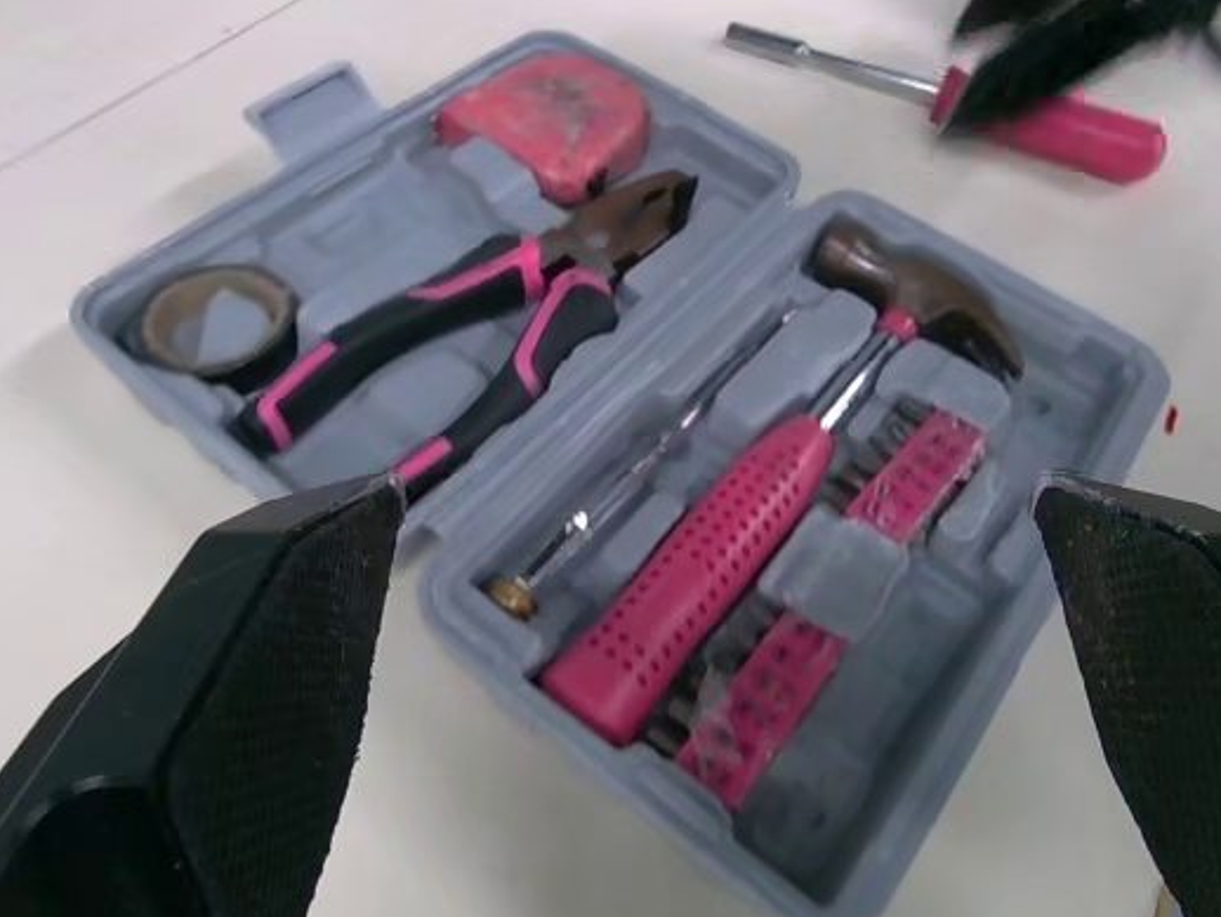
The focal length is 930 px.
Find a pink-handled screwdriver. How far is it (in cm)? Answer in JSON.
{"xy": [1116, 147], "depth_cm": 34.2}
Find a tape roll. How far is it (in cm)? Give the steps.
Location: (220, 324)
Edges: (148, 298), (295, 343)
Size in the image = √((295 - 148)² + (343 - 298)²) = 154 px
Physical size ≈ 4.3 cm
Depth = focal length × physical size / size in the image = 930 × 4.3 / 154 = 26.0 cm
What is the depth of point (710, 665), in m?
0.208
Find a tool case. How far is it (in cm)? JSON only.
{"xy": [373, 206], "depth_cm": 29.3}
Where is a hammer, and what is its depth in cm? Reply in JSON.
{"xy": [618, 670], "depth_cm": 20.2}
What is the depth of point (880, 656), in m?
0.219
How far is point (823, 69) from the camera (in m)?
0.375
